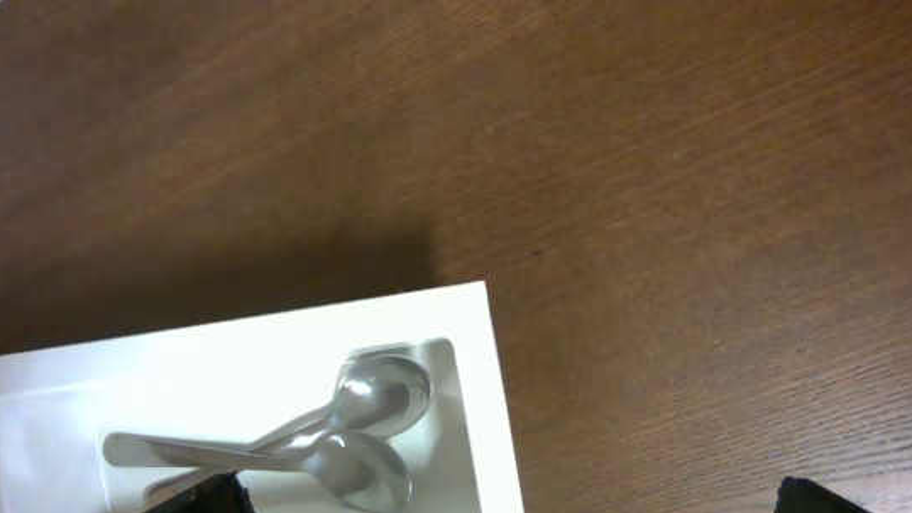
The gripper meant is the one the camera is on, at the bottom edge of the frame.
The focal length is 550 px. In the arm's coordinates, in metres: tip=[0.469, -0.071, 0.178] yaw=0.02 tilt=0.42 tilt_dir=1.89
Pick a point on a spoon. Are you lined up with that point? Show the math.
Spoon: pixel (354, 464)
Going straight down, the gripper lands at: (555, 363)
Gap right in the image ≈ -0.099 m
Gap up in the image ≈ -0.051 m
Image right, in the arm's axes = (cos(yaw), sin(yaw)) = (cos(0.02), sin(0.02)) = (1.000, 0.020)
Image up, in the arm's axes = (-sin(yaw), cos(yaw)) = (-0.020, 1.000)
Move = gap right × image right + gap up × image up = -0.099 × (1.000, 0.020) + (-0.051) × (-0.020, 1.000) = (-0.098, -0.053) m
Target = tip + move = (0.469, -0.071) + (-0.098, -0.053) = (0.371, -0.124) m
Length of the move = √((-0.098)² + (-0.053)²) = 0.111 m
Lined up (within 0.02 m)? 0.111 ≥ 0.02, so no
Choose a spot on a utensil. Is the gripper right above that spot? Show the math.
Utensil: pixel (381, 400)
Going straight down, the gripper lands at: (555, 363)
Gap right in the image ≈ -0.084 m
Gap up in the image ≈ -0.018 m
Image right, in the arm's axes = (cos(yaw), sin(yaw)) = (cos(0.02), sin(0.02)) = (1.000, 0.020)
Image up, in the arm's axes = (-sin(yaw), cos(yaw)) = (-0.020, 1.000)
Move = gap right × image right + gap up × image up = -0.084 × (1.000, 0.020) + (-0.018) × (-0.020, 1.000) = (-0.084, -0.020) m
Target = tip + move = (0.469, -0.071) + (-0.084, -0.020) = (0.385, -0.091) m
Length of the move = √((-0.084)² + (-0.020)²) = 0.086 m
Lined up (within 0.02 m)? 0.086 ≥ 0.02, so no
